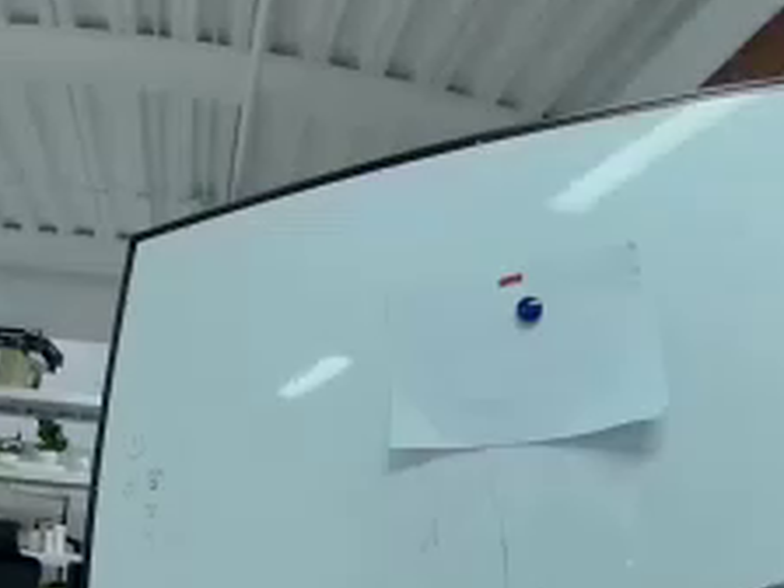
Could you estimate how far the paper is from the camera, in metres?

~0.543 metres

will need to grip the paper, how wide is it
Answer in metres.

~0.177 metres

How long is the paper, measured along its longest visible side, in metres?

~0.285 metres

